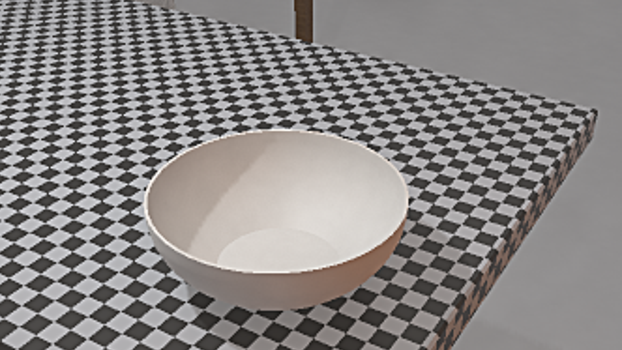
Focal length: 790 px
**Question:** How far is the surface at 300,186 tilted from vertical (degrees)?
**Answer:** 42 degrees.

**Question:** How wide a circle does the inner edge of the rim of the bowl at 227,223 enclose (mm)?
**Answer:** 145mm.

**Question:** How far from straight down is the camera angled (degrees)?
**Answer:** 59 degrees.

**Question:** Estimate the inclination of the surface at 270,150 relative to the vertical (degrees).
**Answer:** 13 degrees.

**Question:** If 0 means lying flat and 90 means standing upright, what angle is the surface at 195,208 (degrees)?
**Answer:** 50 degrees.

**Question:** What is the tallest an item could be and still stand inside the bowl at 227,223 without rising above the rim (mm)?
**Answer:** 52mm.

